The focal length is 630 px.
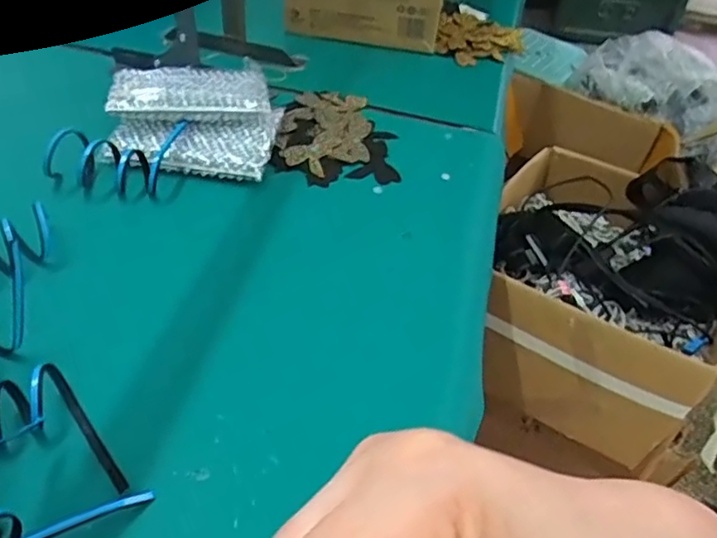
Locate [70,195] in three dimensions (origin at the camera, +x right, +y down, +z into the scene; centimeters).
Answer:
(-35.9, -9.1, 78.4)

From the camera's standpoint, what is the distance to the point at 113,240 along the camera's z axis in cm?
74.2

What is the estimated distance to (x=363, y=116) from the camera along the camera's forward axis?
0.945 metres

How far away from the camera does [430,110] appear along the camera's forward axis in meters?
1.055

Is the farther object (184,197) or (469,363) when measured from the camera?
(184,197)

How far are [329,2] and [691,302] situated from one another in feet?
2.513

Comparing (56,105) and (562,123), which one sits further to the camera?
(562,123)

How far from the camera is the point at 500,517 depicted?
0.414 feet

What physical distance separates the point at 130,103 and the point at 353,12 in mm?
455

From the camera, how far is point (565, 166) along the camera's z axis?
114.5 centimetres

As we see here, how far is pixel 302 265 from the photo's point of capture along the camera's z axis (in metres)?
0.734

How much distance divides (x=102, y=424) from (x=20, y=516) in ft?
0.326

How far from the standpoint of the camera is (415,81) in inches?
42.96

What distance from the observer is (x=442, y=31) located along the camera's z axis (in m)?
1.161

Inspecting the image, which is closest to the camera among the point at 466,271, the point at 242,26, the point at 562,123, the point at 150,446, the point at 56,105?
the point at 150,446

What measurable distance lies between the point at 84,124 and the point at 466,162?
1.747ft

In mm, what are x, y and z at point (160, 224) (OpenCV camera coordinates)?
(-241, -54, 764)

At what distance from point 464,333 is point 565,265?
1.177 feet

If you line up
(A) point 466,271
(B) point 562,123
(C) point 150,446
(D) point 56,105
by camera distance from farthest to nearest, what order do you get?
(B) point 562,123, (D) point 56,105, (A) point 466,271, (C) point 150,446

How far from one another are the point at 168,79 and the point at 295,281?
0.372 metres

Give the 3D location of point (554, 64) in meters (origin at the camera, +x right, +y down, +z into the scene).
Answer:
(0.551, -0.577, 1.770)

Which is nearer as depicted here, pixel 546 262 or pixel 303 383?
pixel 303 383

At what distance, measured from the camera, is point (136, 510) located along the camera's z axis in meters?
0.529
